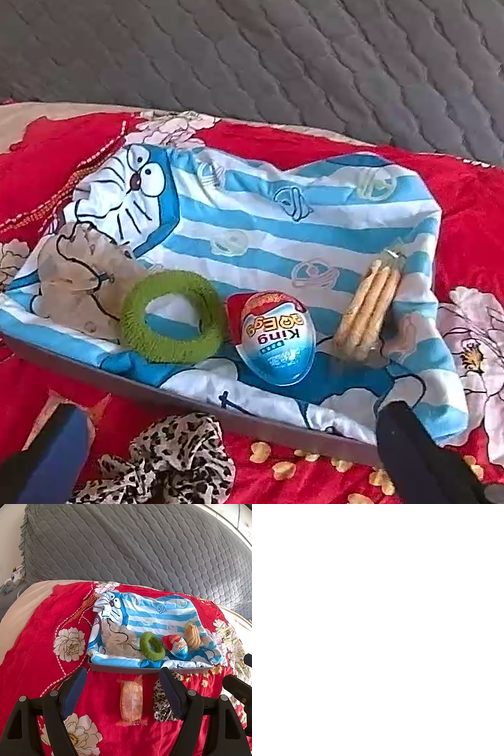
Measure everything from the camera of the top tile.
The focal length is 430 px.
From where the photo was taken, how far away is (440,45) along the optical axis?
18.67 inches

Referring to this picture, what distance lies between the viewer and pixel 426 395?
21.1cm

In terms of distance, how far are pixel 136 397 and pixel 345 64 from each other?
0.481m

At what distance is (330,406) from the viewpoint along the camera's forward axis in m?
0.255

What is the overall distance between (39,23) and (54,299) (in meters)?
0.560

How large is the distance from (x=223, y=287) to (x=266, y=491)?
161 mm

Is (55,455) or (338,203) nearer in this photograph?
(55,455)

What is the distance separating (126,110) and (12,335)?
458 mm

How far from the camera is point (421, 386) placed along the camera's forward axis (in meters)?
0.221

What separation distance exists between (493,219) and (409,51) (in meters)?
0.257

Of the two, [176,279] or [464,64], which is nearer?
[176,279]

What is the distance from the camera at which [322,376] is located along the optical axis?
275 mm

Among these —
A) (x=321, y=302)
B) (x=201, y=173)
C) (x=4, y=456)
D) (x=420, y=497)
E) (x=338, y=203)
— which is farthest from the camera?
(x=201, y=173)

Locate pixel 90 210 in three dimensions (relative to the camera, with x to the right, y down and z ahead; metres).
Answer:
(-0.140, -0.038, 0.351)

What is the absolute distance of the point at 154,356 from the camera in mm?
256

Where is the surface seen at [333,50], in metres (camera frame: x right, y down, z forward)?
(0.110, -0.270, 0.517)

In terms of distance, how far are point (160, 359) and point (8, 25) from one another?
0.686 meters

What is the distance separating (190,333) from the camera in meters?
0.306

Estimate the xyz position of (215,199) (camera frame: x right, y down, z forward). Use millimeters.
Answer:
(-35, -50, 406)

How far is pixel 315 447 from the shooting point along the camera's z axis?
23.7 cm

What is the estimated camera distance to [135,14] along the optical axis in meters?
0.548

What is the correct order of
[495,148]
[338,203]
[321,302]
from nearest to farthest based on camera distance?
[321,302], [338,203], [495,148]

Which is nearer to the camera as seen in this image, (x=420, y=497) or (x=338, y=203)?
(x=420, y=497)
